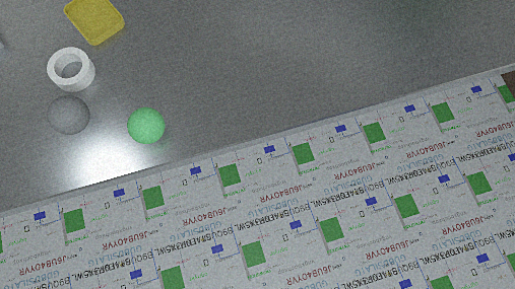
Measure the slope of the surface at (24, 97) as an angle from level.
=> 0 deg
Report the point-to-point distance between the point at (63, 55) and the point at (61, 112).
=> 85 millimetres
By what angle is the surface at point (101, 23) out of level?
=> 0 deg
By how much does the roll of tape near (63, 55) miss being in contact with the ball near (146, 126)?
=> 75 millimetres
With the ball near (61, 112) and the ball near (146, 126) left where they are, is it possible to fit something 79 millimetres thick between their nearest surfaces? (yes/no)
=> no
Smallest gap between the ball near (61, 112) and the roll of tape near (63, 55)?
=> 16 millimetres
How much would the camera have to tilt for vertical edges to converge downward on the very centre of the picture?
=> 17 deg
